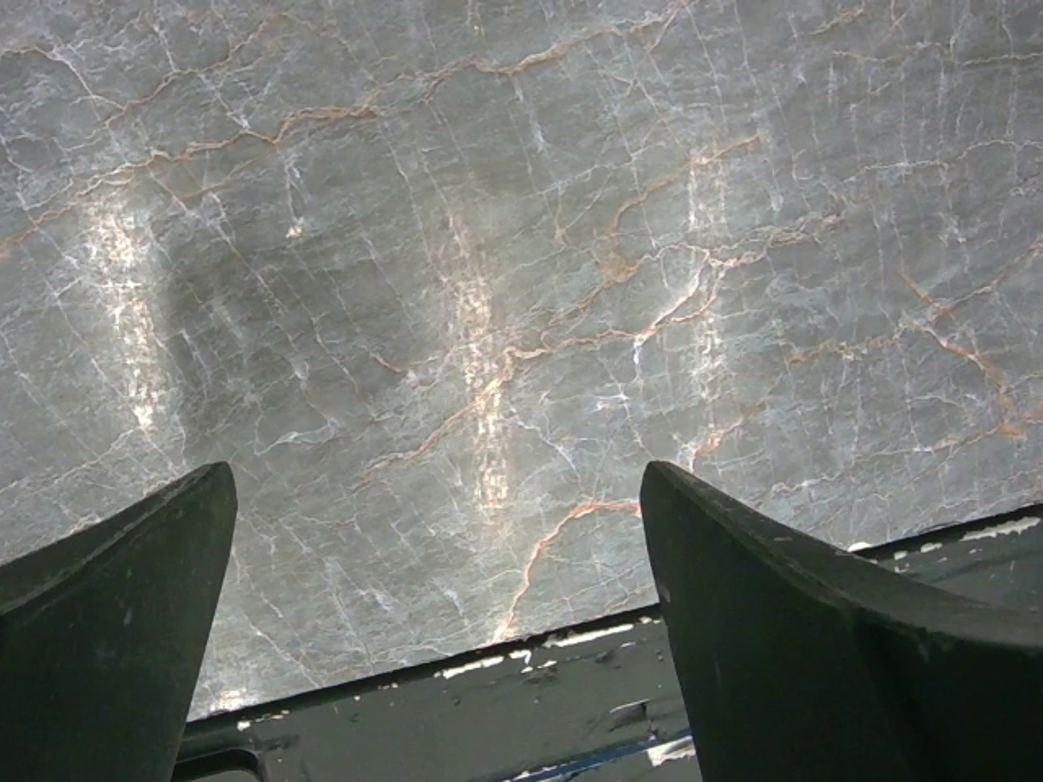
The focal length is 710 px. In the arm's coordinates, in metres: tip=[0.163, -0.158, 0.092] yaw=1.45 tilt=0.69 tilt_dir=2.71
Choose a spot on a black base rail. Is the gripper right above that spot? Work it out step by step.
Black base rail: pixel (527, 701)
Where the gripper would land: (374, 393)
Gap right in the image ≈ 0.057 m
Gap up in the image ≈ -0.130 m
Image right, in the arm's axes = (cos(yaw), sin(yaw)) = (cos(1.45), sin(1.45)) = (0.121, 0.993)
Image up, in the arm's axes = (-sin(yaw), cos(yaw)) = (-0.993, 0.121)
Move = gap right × image right + gap up × image up = 0.057 × (0.121, 0.993) + (-0.130) × (-0.993, 0.121) = (0.136, 0.041) m
Goal = tip + move = (0.163, -0.158) + (0.136, 0.041) = (0.299, -0.117) m
Length of the move = √(0.136² + 0.041²) = 0.142 m
Lined up (within 0.02 m)? 0.142 ≥ 0.02, so no
